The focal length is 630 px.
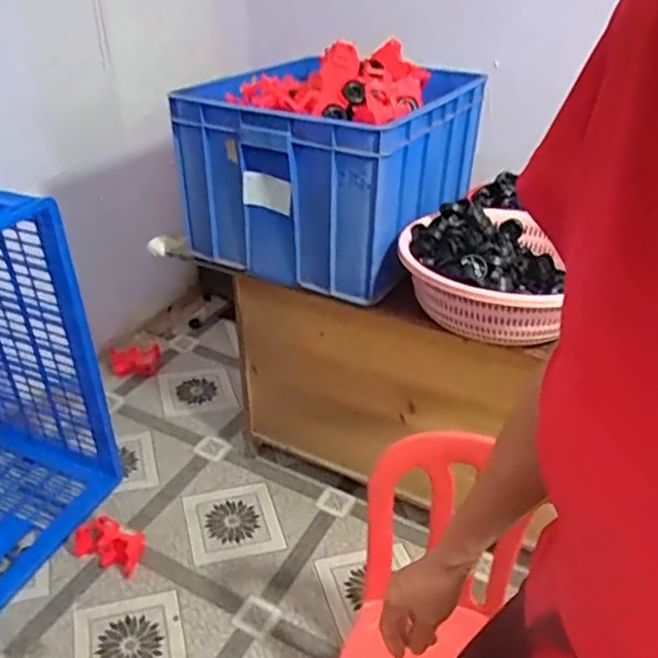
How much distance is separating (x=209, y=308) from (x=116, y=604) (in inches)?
46.31

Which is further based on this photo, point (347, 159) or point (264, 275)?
point (264, 275)

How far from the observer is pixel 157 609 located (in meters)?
1.382

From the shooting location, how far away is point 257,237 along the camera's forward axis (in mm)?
1297

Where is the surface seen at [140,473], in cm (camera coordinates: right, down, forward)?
(-50.5, 38.8, 168.4)

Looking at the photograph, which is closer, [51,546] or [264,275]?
[264,275]

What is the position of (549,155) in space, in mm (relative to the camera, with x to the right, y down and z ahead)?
(120, -95, 344)

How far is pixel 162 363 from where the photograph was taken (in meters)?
2.082

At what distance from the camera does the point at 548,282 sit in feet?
3.892

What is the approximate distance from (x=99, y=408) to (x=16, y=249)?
48.9cm

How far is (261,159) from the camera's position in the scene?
1198 mm

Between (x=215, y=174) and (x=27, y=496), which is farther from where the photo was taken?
(x=27, y=496)

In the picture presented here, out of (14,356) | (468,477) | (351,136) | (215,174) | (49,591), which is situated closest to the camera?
(468,477)

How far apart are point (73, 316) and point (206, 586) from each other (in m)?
0.690

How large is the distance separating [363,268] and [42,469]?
1055mm

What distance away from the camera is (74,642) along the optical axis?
4.329 ft

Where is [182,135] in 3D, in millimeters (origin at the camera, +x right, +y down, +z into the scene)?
(-291, -383, 1247)

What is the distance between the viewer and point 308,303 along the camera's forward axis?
137.2 cm

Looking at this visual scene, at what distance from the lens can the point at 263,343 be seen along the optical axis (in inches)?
59.27

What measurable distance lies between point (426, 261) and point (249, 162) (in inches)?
15.58

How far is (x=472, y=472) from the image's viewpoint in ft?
3.216

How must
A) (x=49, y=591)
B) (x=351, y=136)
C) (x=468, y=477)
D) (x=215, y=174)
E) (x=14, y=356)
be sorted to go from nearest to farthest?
(x=468, y=477)
(x=351, y=136)
(x=215, y=174)
(x=49, y=591)
(x=14, y=356)

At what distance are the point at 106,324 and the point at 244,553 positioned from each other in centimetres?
103.2
